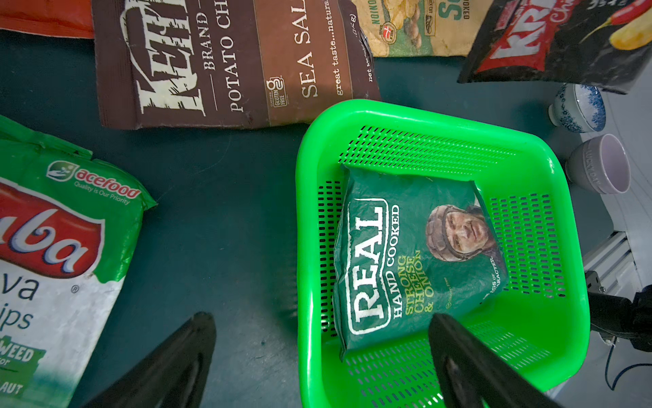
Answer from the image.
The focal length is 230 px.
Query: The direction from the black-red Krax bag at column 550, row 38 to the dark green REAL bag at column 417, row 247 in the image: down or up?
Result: down
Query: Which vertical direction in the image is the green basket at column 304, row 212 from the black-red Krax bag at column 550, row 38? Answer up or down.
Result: down
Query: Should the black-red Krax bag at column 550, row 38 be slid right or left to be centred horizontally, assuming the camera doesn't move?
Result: left
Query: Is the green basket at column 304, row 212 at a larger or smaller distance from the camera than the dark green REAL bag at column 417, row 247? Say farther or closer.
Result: closer
